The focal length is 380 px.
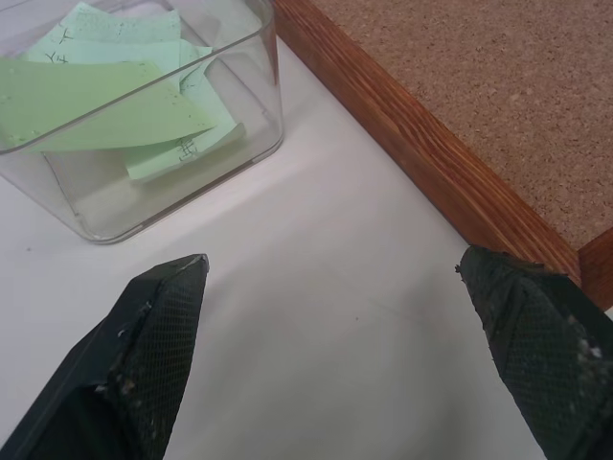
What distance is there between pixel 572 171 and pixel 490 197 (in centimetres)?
3.7

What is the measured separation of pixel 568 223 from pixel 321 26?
5.17 inches

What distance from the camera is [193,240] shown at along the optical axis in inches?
5.71

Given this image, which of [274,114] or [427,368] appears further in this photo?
[274,114]

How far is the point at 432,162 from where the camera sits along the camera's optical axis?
0.433ft

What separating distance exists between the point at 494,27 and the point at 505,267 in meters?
0.144

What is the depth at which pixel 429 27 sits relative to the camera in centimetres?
17.3

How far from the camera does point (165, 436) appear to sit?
7.3cm

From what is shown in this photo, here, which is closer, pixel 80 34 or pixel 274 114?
pixel 274 114

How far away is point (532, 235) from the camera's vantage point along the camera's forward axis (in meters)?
0.116

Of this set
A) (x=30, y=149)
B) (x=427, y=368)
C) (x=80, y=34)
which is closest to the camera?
(x=30, y=149)

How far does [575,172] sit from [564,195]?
11 millimetres

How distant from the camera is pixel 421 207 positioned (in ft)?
0.481

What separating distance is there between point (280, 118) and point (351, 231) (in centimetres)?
5.6

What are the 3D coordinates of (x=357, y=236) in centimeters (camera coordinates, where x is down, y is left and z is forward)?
(0.1, -1.9, 14.3)

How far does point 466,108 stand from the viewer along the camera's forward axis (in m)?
0.147

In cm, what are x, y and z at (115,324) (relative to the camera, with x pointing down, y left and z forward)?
(1.6, 3.3, 6.4)

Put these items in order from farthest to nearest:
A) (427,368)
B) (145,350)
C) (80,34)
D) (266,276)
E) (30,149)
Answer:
(80,34)
(266,276)
(427,368)
(30,149)
(145,350)

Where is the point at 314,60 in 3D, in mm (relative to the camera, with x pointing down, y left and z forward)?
(-81, -3, 173)

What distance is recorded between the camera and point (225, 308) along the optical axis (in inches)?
5.15

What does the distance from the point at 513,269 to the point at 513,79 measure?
0.113 metres

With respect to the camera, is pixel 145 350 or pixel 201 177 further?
pixel 201 177

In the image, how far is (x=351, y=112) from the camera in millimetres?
166
